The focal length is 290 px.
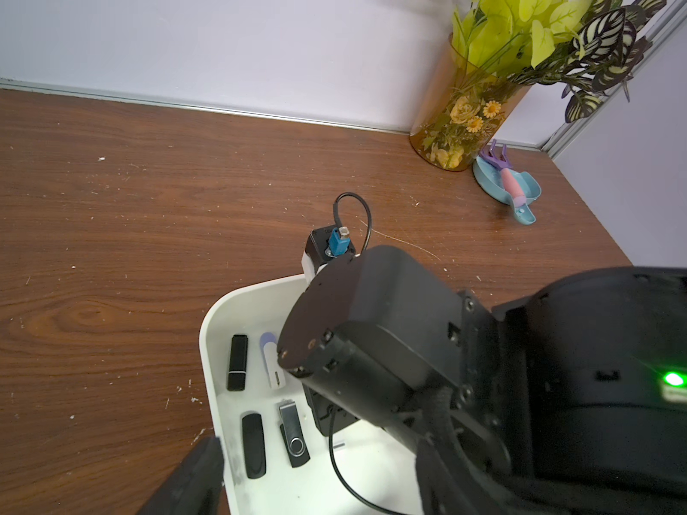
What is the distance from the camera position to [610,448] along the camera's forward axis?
0.295ft

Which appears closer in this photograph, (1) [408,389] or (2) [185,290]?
(1) [408,389]

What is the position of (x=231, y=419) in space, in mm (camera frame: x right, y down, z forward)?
(-110, 150, 267)

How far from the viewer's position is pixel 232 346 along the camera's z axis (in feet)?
0.967

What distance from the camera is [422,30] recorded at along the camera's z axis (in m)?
0.533

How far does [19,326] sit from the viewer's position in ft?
0.842

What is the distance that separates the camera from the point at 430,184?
1.886 ft

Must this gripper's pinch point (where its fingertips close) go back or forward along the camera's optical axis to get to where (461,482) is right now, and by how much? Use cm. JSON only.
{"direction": "back", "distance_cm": 2.2}

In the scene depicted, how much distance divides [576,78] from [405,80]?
0.270 m

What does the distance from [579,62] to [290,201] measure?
1.438ft

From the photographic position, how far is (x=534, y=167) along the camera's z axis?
72.2 centimetres

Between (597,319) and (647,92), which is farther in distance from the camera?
(647,92)

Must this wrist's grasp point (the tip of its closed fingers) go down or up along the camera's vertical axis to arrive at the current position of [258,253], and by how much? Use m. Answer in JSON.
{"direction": "up", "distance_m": 0.058}

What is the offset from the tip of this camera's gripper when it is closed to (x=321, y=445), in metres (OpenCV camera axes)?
(-0.015, 0.121, 0.187)

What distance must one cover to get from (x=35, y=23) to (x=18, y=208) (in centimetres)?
26.7

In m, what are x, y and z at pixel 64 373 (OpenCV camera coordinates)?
(-0.266, 0.103, 0.248)

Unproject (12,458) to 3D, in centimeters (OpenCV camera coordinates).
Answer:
(-27.5, 15.5, 20.8)

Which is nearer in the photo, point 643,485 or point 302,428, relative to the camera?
point 643,485

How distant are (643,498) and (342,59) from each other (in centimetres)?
60.6

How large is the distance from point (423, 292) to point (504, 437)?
0.060 meters

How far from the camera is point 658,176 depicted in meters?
0.654

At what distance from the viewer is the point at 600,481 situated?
0.089 metres

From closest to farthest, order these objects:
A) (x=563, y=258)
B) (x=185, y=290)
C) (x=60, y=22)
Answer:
(x=185, y=290)
(x=60, y=22)
(x=563, y=258)

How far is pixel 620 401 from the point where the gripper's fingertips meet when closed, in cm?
9.5

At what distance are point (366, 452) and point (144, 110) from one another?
1.882ft

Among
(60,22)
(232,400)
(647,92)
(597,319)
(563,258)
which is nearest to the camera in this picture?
(597,319)

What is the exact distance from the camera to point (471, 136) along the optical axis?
56.7 cm
